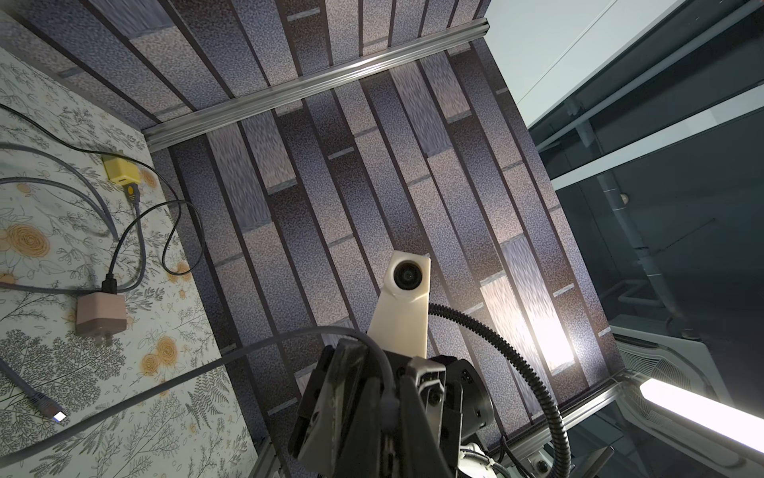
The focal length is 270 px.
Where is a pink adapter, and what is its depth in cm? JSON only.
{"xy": [101, 314], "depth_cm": 32.6}
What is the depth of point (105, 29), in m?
0.430
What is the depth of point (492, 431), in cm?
67.8
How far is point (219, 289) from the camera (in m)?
0.647
